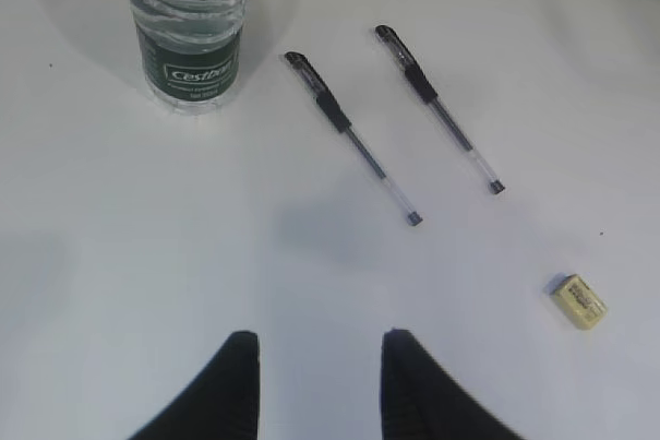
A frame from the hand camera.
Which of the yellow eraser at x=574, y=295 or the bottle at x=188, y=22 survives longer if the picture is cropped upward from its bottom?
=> the bottle
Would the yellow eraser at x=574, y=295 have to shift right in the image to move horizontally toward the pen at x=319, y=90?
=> no
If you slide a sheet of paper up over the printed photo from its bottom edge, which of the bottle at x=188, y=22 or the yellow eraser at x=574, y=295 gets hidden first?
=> the yellow eraser
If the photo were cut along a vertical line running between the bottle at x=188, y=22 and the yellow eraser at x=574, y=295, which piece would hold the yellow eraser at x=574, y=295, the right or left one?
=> right
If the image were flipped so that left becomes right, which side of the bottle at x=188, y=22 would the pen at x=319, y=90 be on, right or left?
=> left
